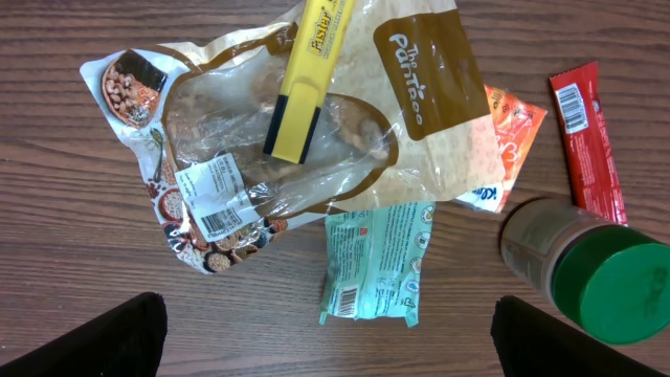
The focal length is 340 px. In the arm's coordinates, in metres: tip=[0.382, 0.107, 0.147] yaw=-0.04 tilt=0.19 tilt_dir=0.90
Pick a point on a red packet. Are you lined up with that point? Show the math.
Red packet: pixel (597, 189)
Going straight down, the gripper lands at: (310, 190)
Offset right in the image ≈ 0.211 m
Offset up in the image ≈ -0.008 m
Image right, in the arm's axes = (cos(yaw), sin(yaw)) = (cos(-0.04), sin(-0.04)) = (0.999, -0.040)
Image up, in the arm's axes = (-sin(yaw), cos(yaw)) = (0.040, 0.999)
Move = offset right × image right + offset up × image up = 0.211 × (0.999, -0.040) + (-0.008) × (0.040, 0.999) = (0.210, -0.016) m
Goal = tip + move = (0.382, 0.107) + (0.210, -0.016) = (0.592, 0.091) m
Distance to move = √(0.210² + (-0.016)²) = 0.211 m
Lined up (within 0.02 m)? 0.211 ≥ 0.02, so no
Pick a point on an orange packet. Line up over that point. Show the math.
Orange packet: pixel (517, 115)
Going straight down, the gripper lands at: (310, 190)
Offset right in the image ≈ 0.133 m
Offset up in the image ≈ 0.046 m
Image right, in the arm's axes = (cos(yaw), sin(yaw)) = (cos(-0.04), sin(-0.04)) = (0.999, -0.040)
Image up, in the arm's axes = (-sin(yaw), cos(yaw)) = (0.040, 0.999)
Move = offset right × image right + offset up × image up = 0.133 × (0.999, -0.040) + 0.046 × (0.040, 0.999) = (0.135, 0.041) m
Goal = tip + move = (0.382, 0.107) + (0.135, 0.041) = (0.517, 0.148) m
Distance to move = √(0.135² + 0.041²) = 0.141 m
Already lined up (within 0.02 m)? 0.141 ≥ 0.02, so no
